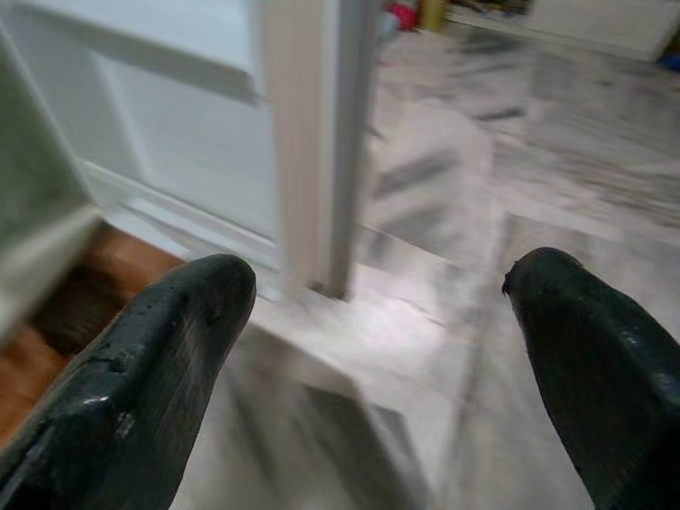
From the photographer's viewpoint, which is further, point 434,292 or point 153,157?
point 434,292

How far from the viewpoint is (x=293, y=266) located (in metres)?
0.55

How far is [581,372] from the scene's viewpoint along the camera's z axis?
0.244 feet

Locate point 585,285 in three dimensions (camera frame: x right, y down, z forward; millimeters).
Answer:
(45, 7, 79)

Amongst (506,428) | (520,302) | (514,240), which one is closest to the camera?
(520,302)

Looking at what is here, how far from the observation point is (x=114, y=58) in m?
0.52

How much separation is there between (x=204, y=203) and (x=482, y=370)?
2.080ft

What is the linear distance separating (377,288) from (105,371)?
3.109ft

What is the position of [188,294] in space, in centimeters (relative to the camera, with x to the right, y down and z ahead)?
(-2.6, 0.8, 7.4)

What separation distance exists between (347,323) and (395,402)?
0.621 ft

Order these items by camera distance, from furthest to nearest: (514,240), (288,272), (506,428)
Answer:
(514,240) > (506,428) > (288,272)

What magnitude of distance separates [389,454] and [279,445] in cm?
19.8

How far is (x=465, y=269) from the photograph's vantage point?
1.05m

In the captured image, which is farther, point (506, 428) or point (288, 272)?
point (506, 428)

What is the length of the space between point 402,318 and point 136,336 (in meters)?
0.91

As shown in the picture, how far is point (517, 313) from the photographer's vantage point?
9.9 centimetres

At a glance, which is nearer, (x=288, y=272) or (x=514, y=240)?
(x=288, y=272)

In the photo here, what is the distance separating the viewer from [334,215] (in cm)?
51.6

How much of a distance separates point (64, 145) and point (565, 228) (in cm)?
114.8

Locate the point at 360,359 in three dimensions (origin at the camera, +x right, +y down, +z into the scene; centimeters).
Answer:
(4.1, 22.4, 88.0)

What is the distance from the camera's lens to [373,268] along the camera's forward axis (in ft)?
3.38

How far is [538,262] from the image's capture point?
9.2 cm

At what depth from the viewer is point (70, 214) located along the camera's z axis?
731 millimetres
